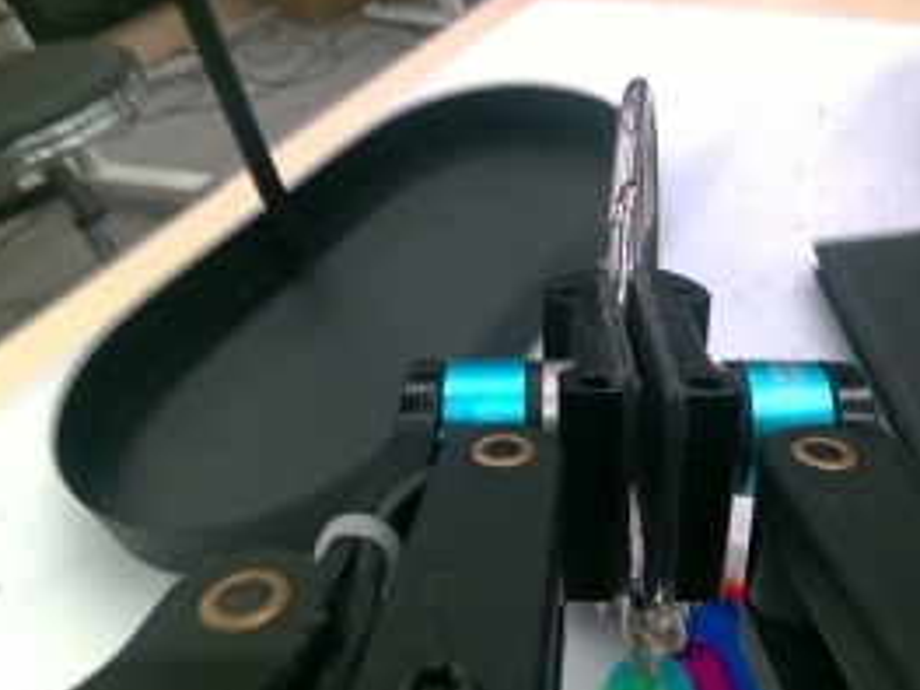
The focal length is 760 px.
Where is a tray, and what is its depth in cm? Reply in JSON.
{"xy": [341, 341], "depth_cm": 33.0}
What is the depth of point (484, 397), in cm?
9.0
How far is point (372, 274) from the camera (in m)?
0.362
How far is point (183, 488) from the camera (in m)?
0.280
